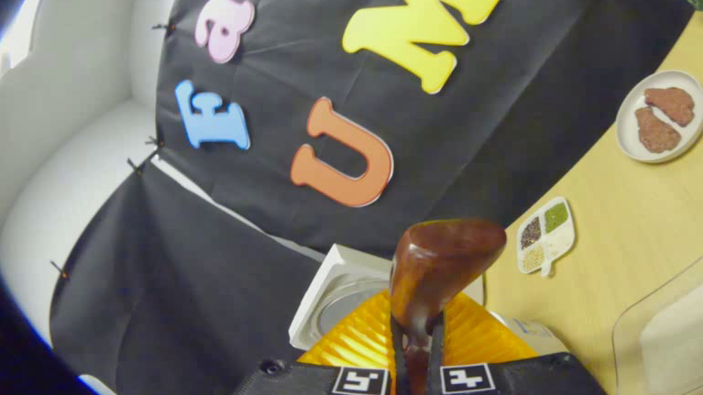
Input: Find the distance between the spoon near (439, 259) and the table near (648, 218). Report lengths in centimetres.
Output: 45.4 cm
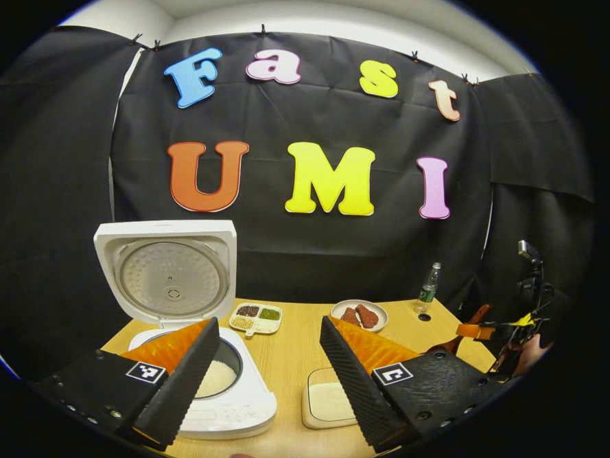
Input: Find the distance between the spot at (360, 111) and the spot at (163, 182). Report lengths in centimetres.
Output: 82.6 cm
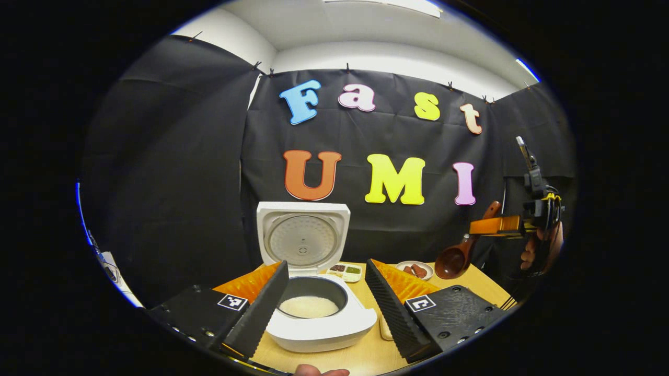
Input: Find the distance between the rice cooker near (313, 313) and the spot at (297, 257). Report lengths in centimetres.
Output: 19.8 cm
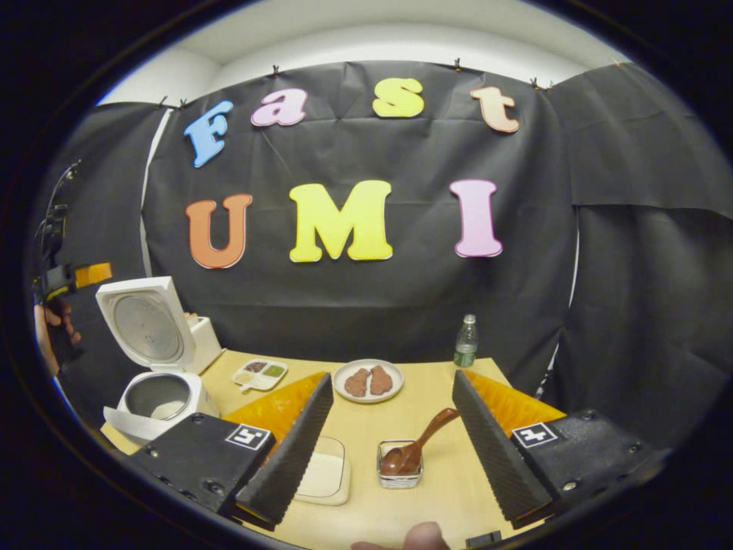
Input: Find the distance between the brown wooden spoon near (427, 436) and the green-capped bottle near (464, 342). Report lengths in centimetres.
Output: 34.2 cm
